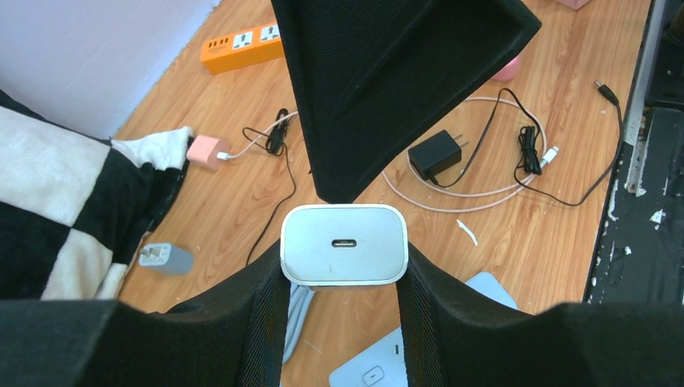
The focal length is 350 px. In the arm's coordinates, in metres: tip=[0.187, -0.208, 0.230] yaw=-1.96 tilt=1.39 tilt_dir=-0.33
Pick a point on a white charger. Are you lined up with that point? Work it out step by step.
White charger: pixel (343, 245)
Spot straight below the gripper: (346, 240)
Error right in the picture ≈ 0.008 m
Error up in the picture ≈ -0.015 m
Picture right, in the arm's axes = (cos(yaw), sin(yaw)) = (cos(-1.96), sin(-1.96)) = (-0.379, -0.925)
Picture up, in the arm's axes = (-sin(yaw), cos(yaw)) = (0.925, -0.379)
Move = error right × picture right + error up × picture up = 0.008 × (-0.379, -0.925) + (-0.015) × (0.925, -0.379) = (-0.017, -0.002) m
New position = tip + move = (0.187, -0.208) + (-0.017, -0.002) = (0.170, -0.210) m
Distance to move = √((-0.017)² + (-0.002)²) = 0.017 m
Lined up (within 0.02 m)? 0.017 < 0.02, so yes
